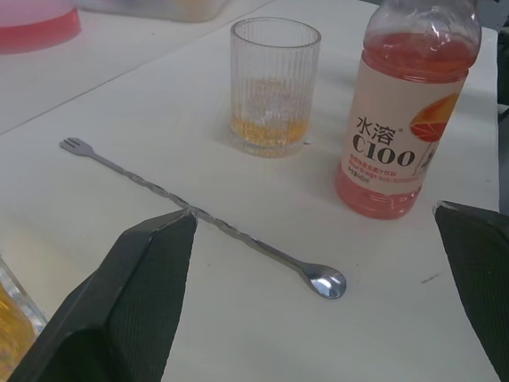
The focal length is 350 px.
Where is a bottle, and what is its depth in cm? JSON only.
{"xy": [422, 40], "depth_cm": 19.0}
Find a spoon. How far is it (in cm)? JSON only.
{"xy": [325, 280], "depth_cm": 20.8}
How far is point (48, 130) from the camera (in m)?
0.301
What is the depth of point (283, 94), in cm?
26.4
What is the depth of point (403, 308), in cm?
19.8
